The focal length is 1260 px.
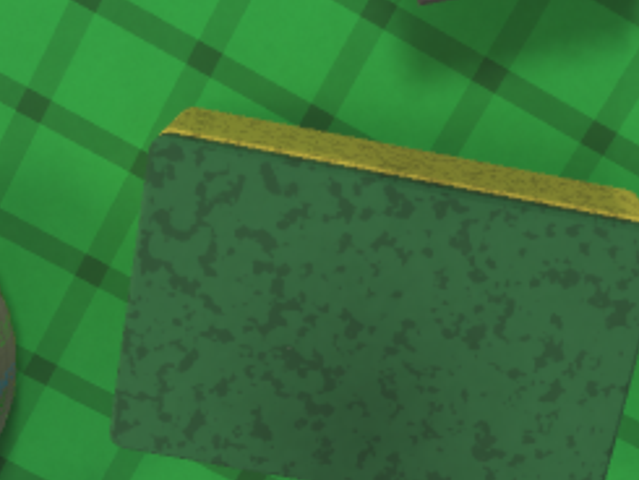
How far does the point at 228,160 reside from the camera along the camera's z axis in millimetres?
242

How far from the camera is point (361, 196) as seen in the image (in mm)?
242

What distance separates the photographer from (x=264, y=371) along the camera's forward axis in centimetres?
25.3

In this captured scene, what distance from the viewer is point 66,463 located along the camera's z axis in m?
0.301

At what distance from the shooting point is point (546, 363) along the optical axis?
249mm

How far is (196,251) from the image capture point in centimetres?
24.7

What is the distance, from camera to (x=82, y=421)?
298mm

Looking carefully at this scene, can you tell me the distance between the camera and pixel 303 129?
0.891 feet

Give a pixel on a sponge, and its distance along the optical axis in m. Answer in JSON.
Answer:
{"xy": [382, 316], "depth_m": 0.248}
